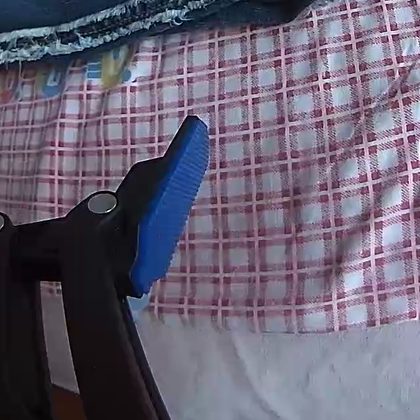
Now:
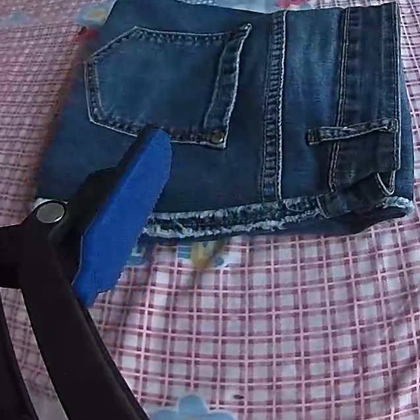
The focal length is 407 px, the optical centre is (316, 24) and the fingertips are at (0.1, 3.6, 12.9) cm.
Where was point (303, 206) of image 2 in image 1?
out of view
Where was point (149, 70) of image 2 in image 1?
out of view
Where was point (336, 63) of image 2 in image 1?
out of view
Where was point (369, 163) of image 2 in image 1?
out of view
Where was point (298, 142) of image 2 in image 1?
out of view
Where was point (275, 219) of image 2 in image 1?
[178, 7]
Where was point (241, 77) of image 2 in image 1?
out of view
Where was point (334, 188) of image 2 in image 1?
out of view
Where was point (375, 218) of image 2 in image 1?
out of view
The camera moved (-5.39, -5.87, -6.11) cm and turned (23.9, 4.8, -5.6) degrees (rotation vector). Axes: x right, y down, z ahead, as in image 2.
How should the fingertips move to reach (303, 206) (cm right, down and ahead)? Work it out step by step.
Same point in image 1: out of view, so can't triangulate
Depth by eye: about 22.2 cm
Right of the camera: about -0.8 cm
Down from the camera: about 10.7 cm
From the fingertips = (right, down, depth) - fingertips = (-0.8, 10.7, 22.2) - (0.1, 3.6, 12.9) = (-0.9, 7.1, 9.3) cm
Is that point where the fingertips would close? no
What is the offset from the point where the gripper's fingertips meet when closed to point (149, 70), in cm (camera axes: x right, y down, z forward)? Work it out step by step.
Same point in image 1: out of view, so can't triangulate
Depth by eye: about 30.3 cm
Right of the camera: about -13.3 cm
Down from the camera: about 3.7 cm
From the fingertips = (right, down, depth) - fingertips = (-13.3, 3.7, 30.3) - (0.1, 3.6, 12.9) = (-13.4, 0.1, 17.4) cm
Is that point where the fingertips would close? no
